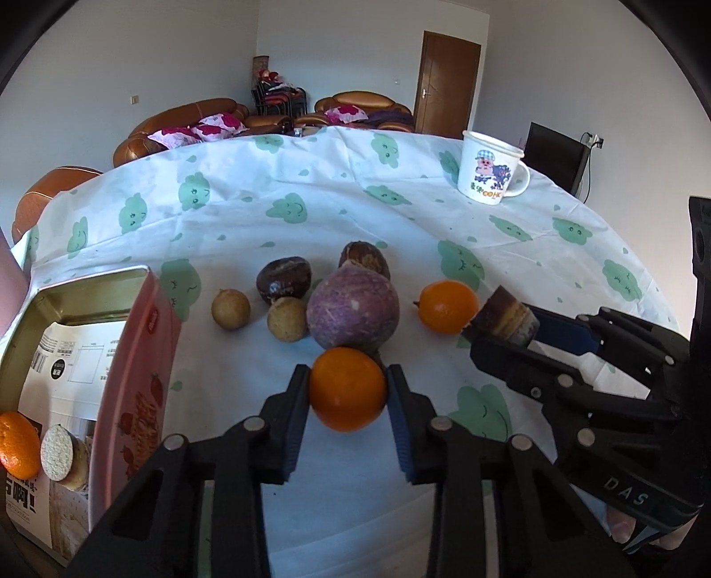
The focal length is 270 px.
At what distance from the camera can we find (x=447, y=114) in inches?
127.28

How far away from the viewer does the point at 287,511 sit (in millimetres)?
93

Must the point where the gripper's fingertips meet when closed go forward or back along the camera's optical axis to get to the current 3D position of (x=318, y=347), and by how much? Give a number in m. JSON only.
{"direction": "forward", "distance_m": 0.029}

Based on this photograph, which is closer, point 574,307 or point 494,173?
point 574,307

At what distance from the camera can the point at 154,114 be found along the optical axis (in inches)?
67.14

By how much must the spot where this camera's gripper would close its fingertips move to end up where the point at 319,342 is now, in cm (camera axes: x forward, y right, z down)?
(0.5, -1.4, -1.6)

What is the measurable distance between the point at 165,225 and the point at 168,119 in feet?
9.068

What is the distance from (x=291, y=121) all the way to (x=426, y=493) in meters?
3.879

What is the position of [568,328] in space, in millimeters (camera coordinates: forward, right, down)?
(108, 115, 13)

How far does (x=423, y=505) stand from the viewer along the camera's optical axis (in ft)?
0.321

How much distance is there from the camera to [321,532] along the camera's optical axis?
8.7 cm

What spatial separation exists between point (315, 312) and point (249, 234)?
151mm

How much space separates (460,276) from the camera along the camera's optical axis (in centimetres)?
21.0

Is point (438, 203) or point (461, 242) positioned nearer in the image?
point (461, 242)

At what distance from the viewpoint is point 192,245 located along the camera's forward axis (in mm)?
224

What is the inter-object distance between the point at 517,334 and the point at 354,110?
12.028 ft

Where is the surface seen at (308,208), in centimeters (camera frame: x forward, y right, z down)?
(28.3, -4.3, -10.5)

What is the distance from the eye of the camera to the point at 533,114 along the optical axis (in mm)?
1801

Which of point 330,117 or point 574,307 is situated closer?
point 574,307

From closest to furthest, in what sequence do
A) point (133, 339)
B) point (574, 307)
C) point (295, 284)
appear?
1. point (133, 339)
2. point (295, 284)
3. point (574, 307)

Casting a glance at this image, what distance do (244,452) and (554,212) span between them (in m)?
0.470

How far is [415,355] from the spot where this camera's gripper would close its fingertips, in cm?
5.1

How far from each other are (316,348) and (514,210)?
382 mm

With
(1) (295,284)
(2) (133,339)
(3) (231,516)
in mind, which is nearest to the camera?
(3) (231,516)

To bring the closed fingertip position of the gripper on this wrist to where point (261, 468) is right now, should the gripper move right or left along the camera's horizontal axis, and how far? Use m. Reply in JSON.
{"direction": "left", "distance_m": 0.024}

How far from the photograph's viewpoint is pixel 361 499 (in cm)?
10.0

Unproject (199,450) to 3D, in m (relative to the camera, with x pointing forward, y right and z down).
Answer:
(0.067, -0.046, 0.045)
